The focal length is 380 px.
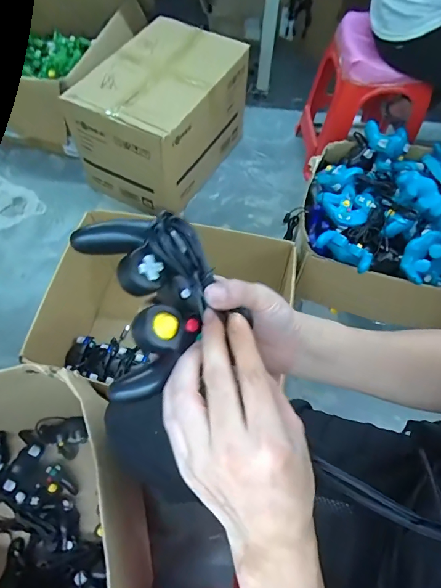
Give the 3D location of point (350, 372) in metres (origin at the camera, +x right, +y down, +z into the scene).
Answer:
(0.124, 0.075, 0.366)

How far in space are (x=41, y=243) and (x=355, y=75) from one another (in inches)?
48.40

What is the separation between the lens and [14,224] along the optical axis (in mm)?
1467

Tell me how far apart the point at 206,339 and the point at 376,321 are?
1011 mm

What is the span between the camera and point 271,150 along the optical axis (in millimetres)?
1615

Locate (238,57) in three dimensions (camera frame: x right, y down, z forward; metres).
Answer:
(0.063, -0.819, 1.325)

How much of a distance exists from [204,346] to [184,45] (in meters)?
1.358

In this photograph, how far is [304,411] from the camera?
0.570 m

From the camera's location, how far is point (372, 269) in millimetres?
1026

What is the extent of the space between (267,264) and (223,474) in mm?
876

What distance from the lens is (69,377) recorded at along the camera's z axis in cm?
68.8

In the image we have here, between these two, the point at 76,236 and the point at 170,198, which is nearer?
the point at 76,236

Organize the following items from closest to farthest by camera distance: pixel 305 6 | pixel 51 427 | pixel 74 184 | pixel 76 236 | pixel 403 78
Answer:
pixel 76 236 → pixel 51 427 → pixel 403 78 → pixel 74 184 → pixel 305 6

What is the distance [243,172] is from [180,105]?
0.462 meters

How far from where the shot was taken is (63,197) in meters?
1.526

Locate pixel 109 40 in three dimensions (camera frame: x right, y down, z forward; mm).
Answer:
(-455, -1043, 1577)

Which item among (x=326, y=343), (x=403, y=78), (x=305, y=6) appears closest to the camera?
(x=326, y=343)

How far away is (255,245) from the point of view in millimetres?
1044

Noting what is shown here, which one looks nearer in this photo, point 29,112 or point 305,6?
point 29,112

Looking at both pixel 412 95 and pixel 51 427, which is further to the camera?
pixel 412 95

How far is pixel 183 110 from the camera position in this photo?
3.800ft

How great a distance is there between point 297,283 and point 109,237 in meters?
0.896

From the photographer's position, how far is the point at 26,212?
1.493 metres
